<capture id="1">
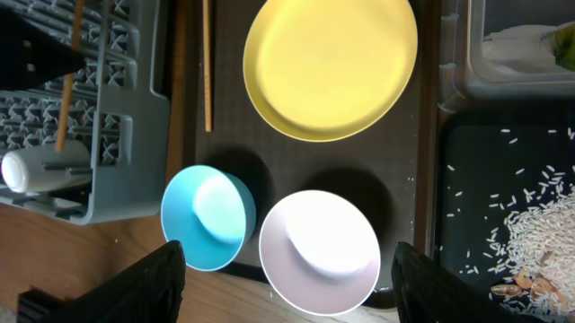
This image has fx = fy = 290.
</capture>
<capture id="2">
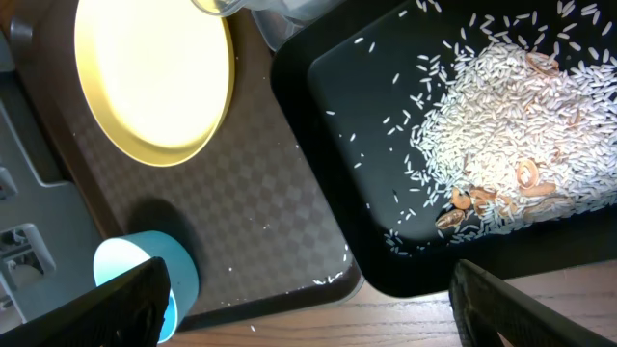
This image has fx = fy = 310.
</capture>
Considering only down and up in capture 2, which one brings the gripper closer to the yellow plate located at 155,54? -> Up.
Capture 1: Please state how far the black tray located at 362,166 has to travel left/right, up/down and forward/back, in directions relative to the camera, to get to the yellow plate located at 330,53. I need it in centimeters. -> Left: 3.2 cm, up: 12.4 cm and forward: 1.2 cm.
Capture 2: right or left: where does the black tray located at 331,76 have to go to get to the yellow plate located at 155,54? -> Left.
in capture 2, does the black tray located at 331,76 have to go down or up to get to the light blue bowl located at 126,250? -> Down.
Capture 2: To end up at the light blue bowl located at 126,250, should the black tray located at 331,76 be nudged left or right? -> Left.
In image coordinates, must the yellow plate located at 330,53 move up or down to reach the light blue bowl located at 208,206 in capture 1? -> Down.
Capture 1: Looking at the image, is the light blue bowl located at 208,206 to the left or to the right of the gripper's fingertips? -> Left.
